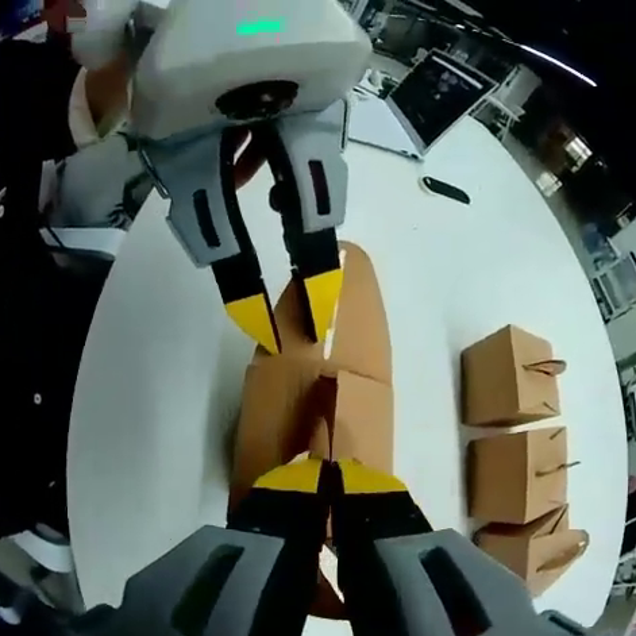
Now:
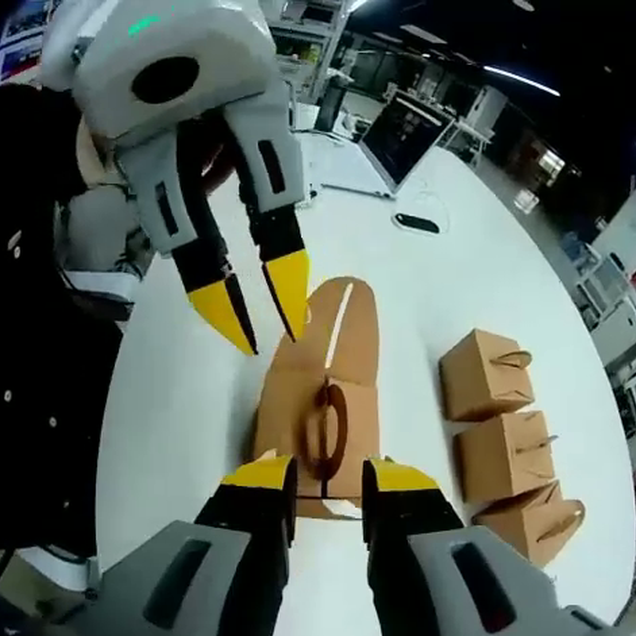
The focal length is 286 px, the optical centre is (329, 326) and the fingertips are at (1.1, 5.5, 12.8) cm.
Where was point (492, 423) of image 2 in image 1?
[514, 436]
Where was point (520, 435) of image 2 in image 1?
[543, 455]
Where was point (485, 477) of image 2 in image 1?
[496, 494]
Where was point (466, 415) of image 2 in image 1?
[487, 423]
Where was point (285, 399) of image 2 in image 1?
[278, 387]
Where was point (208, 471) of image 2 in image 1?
[184, 461]
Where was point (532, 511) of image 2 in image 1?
[539, 539]
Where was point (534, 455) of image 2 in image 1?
[552, 479]
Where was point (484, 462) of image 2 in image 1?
[497, 478]
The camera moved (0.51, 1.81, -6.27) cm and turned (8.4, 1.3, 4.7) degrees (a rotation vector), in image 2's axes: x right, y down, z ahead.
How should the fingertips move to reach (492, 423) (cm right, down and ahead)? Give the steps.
Same point in image 1: (514, 436)
Lens distortion: too large to triangulate
Depth by eye ≈ 27.3 cm
Right of the camera ≈ 18.5 cm
Down from the camera ≈ 11.1 cm
Offset = (right, down, depth) - fingertips = (18.5, 11.1, 27.3) - (1.1, 5.5, 12.8) = (17.4, 5.6, 14.5) cm
If I closed now, would that point be between the fingertips? no
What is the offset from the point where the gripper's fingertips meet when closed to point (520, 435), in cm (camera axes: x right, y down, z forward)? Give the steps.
Same point in image 1: (543, 455)
Lens distortion: too large to triangulate
Depth by eye ≈ 25.2 cm
Right of the camera ≈ 21.6 cm
Down from the camera ≈ 12.4 cm
Offset = (right, down, depth) - fingertips = (21.6, 12.4, 25.2) - (1.1, 5.5, 12.8) = (20.5, 6.9, 12.4) cm
If I closed now, would that point be between the fingertips? no
